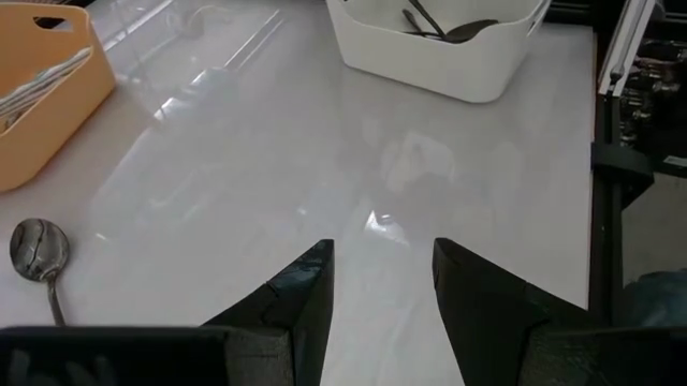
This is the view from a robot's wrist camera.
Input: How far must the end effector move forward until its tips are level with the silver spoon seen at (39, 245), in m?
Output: 0.141 m
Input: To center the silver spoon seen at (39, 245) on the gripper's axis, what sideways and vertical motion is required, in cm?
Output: 25.0 cm left, 7.2 cm down
